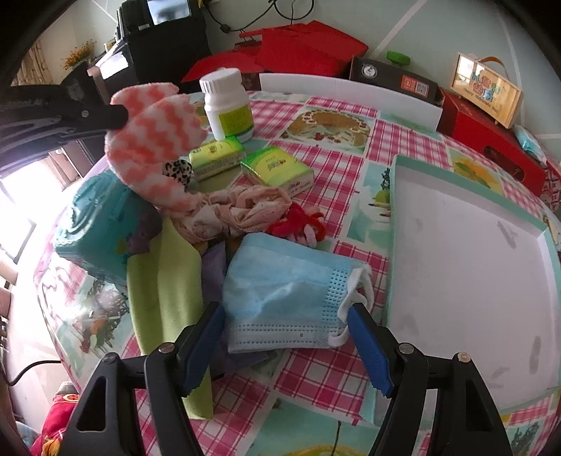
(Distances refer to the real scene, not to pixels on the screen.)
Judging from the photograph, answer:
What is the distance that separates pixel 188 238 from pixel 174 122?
3.32 inches

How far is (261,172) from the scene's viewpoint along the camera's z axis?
0.191 m

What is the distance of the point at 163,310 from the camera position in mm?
115

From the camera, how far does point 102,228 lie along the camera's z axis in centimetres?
10.1

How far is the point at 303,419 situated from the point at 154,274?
14.1cm

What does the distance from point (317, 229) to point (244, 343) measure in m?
0.094

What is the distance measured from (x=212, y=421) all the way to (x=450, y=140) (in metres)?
0.477

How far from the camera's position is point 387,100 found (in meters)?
0.310

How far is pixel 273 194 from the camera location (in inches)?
6.34

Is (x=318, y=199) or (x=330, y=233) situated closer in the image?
(x=330, y=233)

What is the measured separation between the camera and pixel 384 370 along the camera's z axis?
0.062 m

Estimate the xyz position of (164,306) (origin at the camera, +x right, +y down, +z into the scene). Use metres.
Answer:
(-0.074, 0.037, 0.115)

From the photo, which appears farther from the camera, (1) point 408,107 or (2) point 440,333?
(1) point 408,107

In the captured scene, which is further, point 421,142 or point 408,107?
point 408,107

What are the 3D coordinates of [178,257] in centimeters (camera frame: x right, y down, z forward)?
(-6.7, 0.6, 12.5)

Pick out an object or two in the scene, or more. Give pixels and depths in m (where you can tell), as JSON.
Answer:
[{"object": "fuzzy pink-and-white zigzag sock", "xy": [158, 140]}, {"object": "pale blue pleated face mask", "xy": [280, 291], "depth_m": 0.117}, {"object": "red boxes", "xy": [301, 49]}, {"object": "white round-capped plastic bottle", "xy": [228, 101], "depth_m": 0.205}]

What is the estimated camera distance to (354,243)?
0.170 m

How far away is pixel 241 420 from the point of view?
0.350ft
